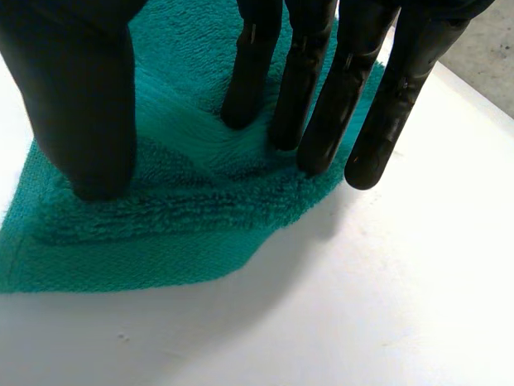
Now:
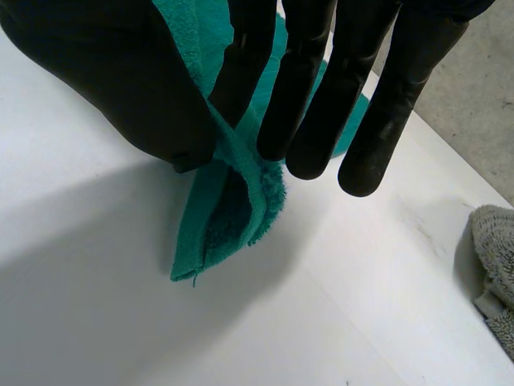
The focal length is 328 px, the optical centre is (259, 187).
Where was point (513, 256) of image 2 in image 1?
out of view
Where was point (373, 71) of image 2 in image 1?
[467, 83]
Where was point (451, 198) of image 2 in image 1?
out of view
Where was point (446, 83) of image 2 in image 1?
out of view
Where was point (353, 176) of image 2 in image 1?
on the gripper
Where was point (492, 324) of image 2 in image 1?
out of view
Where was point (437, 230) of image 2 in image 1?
out of view
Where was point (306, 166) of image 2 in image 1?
moved
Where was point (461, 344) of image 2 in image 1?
out of view
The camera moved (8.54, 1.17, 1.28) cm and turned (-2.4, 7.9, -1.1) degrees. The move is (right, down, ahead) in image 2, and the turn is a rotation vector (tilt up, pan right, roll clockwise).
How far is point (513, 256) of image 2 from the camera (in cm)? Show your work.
Same point in image 1: out of view, so can't triangulate
Depth ≈ 22.2 cm
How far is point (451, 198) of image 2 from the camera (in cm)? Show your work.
Same point in image 1: out of view, so can't triangulate
Depth ≈ 40.1 cm
